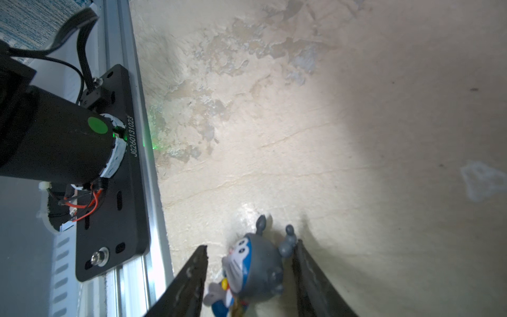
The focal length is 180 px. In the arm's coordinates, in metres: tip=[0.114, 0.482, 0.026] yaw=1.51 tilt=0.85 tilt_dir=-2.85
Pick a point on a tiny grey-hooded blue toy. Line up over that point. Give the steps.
Tiny grey-hooded blue toy: at (254, 269)
Going straight down, the gripper lands at: (248, 258)
Gap right in the image ≈ 0.008 m
Gap up in the image ≈ -0.002 m
Image right, in the arm's axes = (cos(yaw), sin(yaw)) = (cos(1.51), sin(1.51)) = (0.061, 0.998)
Image up, in the arm's axes = (-sin(yaw), cos(yaw)) = (-0.998, 0.061)
Move = gap right × image right + gap up × image up = 0.008 × (0.061, 0.998) + (-0.002) × (-0.998, 0.061) = (0.002, 0.008) m
New position = tip + move = (0.114, 0.482) + (0.002, 0.008) = (0.116, 0.490) m
Length of the move = √(0.002² + 0.008²) = 0.008 m
Lined up to begin with (within 0.02 m)? 0.008 < 0.02, so yes
